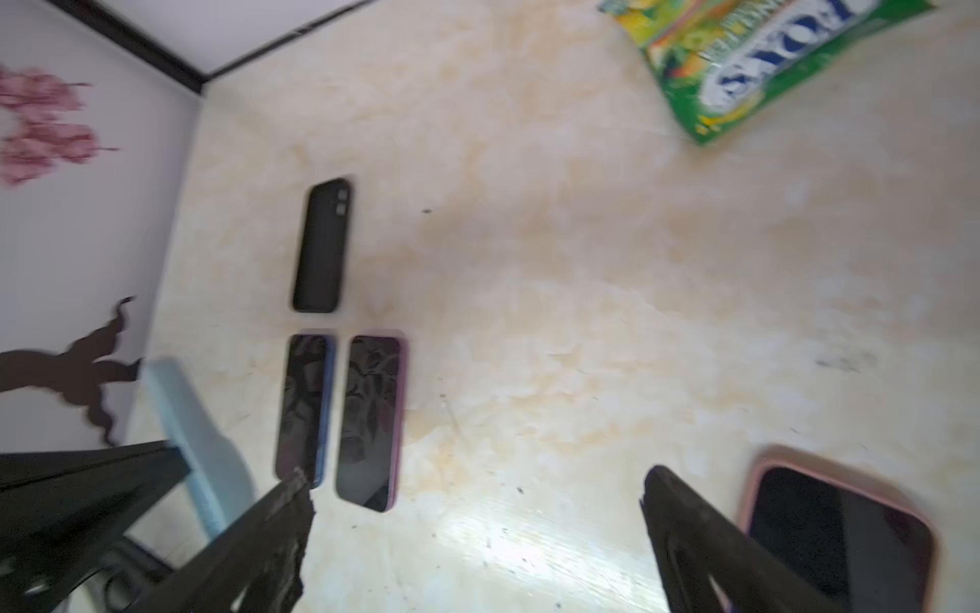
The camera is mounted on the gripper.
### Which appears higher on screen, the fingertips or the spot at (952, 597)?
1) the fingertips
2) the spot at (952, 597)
1

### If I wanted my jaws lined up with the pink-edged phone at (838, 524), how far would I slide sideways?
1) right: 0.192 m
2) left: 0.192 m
1

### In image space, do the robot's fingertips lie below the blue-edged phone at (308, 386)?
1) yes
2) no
1

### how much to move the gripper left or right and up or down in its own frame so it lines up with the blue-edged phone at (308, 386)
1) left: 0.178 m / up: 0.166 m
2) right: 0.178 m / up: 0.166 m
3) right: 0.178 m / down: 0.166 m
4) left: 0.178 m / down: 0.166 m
4

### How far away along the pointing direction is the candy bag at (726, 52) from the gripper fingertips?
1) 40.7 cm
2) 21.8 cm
2

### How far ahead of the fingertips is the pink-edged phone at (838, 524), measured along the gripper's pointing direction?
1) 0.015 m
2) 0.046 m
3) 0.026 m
2

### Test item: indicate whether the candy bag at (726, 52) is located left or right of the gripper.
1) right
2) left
1

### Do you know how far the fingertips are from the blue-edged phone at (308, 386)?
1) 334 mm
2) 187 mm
1

